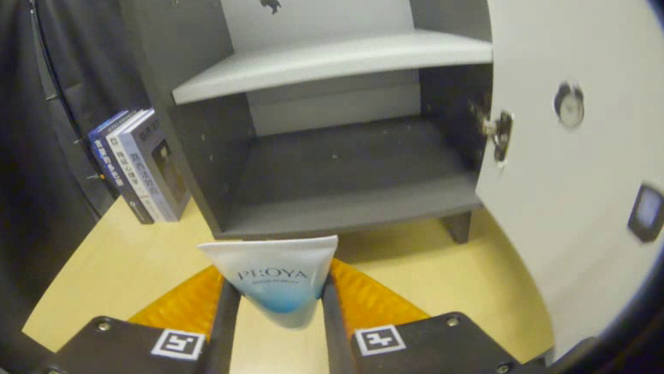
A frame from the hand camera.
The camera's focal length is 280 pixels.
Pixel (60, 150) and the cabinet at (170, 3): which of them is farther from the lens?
Pixel (60, 150).

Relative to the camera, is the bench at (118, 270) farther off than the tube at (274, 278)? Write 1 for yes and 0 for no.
1

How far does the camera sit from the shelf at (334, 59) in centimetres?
23.1 cm.

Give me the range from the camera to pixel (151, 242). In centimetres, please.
52.0 cm.

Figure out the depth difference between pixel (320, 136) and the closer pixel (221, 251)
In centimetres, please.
43.0 cm.

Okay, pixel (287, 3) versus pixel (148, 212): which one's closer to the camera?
Pixel (287, 3).

